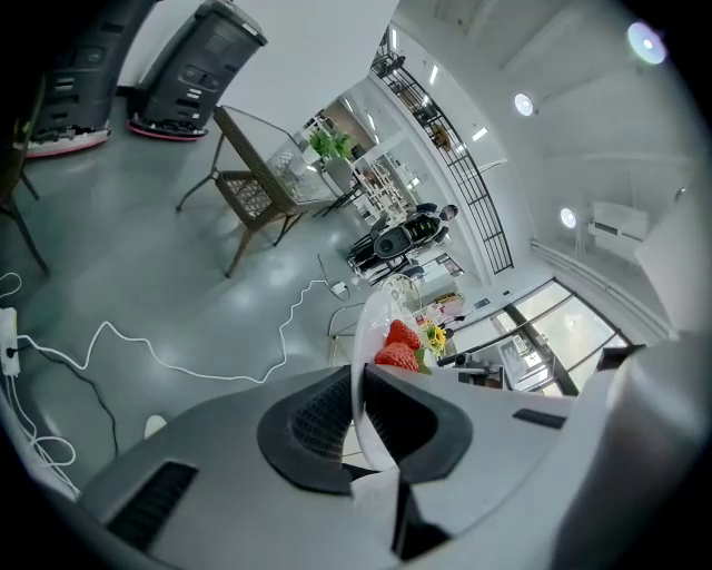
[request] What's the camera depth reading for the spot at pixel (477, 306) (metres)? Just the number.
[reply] 4.49
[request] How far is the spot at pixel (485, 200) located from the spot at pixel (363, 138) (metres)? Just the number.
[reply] 4.22
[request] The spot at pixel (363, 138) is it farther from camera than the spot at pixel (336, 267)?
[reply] yep
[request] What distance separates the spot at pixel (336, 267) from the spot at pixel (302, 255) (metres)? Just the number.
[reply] 0.55
